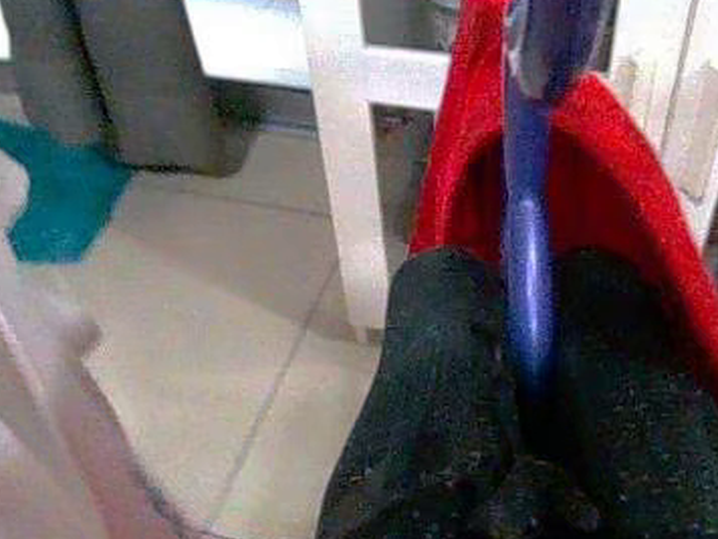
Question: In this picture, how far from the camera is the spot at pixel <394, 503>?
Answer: 2.3in.

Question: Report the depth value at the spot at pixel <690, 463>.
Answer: 2.4in.

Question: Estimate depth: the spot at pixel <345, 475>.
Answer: 2.6in.

